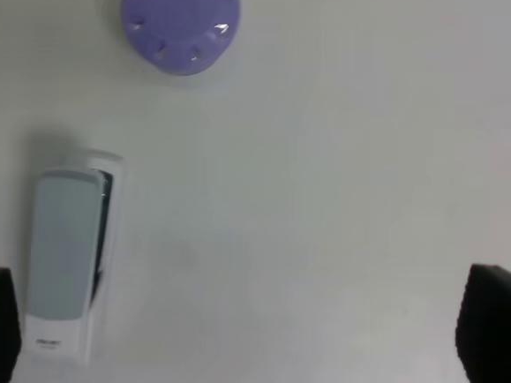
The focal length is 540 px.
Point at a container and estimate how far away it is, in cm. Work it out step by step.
Pixel: (178, 14)
Edge pixels: (121, 17), (239, 17)
Apparent span = 239 - 121 = 118 px
Real span ~ 7.4 cm
Distance from the camera = focal length * real span / apparent span = 540 * 7.4 / 118 = 33.9 cm
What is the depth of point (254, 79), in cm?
40.0
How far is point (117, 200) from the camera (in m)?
0.389
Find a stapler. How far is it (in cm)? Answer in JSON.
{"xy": [65, 263], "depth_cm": 32.2}
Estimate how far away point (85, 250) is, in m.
0.321
